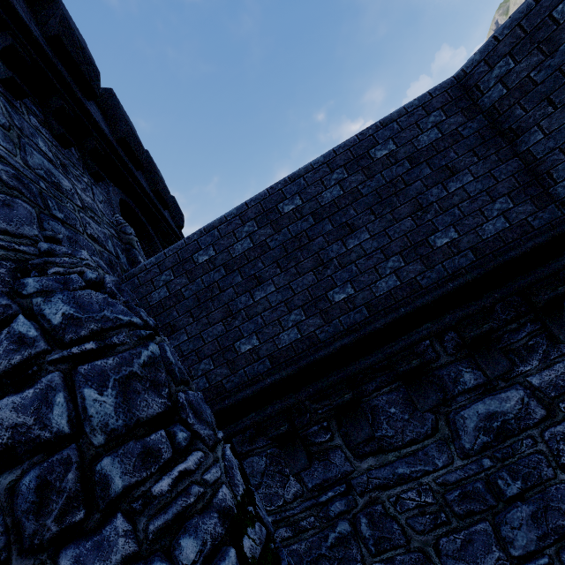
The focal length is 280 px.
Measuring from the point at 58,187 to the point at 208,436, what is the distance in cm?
402

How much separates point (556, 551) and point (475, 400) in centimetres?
191

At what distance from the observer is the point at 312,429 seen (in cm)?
419

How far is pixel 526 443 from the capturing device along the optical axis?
12.1 feet

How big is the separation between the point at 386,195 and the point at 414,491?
408 cm

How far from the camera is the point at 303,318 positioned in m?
3.94

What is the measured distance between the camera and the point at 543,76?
336 cm

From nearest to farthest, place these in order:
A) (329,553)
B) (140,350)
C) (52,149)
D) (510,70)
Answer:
(140,350) → (510,70) → (329,553) → (52,149)

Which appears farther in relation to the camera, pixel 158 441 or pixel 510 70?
pixel 510 70

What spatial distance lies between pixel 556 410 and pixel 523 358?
0.73 metres

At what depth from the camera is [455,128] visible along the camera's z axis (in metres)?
3.88

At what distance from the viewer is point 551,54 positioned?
129 inches

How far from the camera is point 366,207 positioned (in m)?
3.97

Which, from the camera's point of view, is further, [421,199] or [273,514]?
[273,514]

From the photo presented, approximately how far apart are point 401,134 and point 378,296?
7.64 ft

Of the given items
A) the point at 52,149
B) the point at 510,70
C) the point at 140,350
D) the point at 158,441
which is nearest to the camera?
the point at 158,441

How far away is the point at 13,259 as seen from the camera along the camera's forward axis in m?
2.60

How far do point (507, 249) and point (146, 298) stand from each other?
508cm

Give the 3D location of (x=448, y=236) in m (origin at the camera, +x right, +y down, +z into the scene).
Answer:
(2.19, -0.61, 3.72)

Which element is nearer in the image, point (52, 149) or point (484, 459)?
point (484, 459)

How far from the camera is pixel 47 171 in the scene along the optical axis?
393cm

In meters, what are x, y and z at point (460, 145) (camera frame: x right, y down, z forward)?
(2.42, -1.87, 3.84)

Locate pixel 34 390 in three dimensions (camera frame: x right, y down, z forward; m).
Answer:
(-1.70, 0.74, 1.94)
